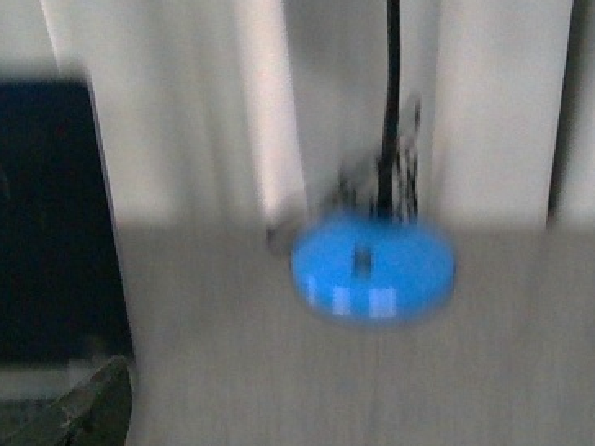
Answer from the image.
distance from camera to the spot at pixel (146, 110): 583 millimetres
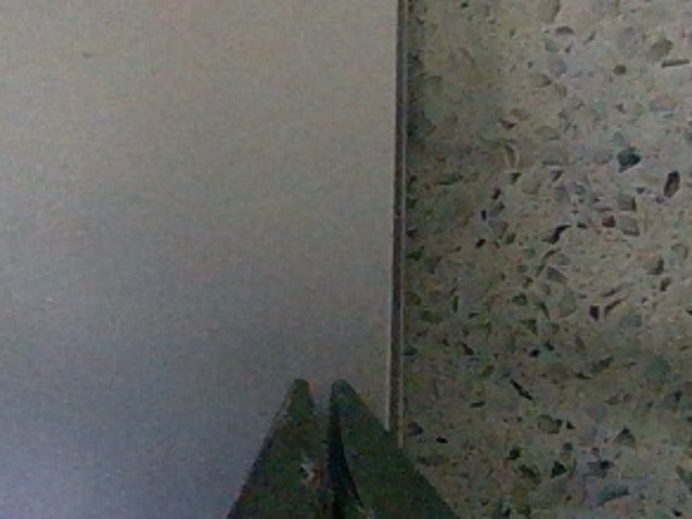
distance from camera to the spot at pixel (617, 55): 128 millimetres
